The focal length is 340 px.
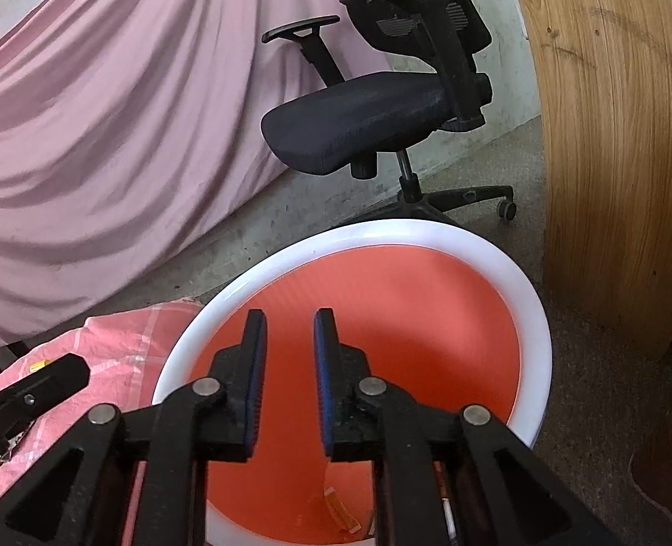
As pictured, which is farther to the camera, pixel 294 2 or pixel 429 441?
pixel 294 2

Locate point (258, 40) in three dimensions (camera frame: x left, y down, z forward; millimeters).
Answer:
(195, -636, 761)

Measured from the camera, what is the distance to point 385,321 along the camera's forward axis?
0.318 meters

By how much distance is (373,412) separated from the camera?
7.5 cm

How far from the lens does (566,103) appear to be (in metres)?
0.415

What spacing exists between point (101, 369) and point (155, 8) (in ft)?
3.076

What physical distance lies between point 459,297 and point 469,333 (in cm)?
2.9

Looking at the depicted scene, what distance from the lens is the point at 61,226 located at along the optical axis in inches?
30.87

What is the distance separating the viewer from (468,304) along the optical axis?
9.65 inches

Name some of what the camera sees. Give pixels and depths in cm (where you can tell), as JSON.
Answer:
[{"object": "wooden counter", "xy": [638, 133]}, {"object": "black office chair", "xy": [382, 105], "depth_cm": 50.1}]

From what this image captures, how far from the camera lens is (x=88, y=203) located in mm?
802

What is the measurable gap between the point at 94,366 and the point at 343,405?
0.286 m

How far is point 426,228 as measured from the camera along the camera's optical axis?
267mm

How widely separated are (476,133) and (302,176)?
30.43 inches

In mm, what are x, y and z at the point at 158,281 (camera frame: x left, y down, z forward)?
(621, 40, 1090)

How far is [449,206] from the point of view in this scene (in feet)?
2.813

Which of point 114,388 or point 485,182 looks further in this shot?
point 485,182

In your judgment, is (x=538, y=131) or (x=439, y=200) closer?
(x=439, y=200)
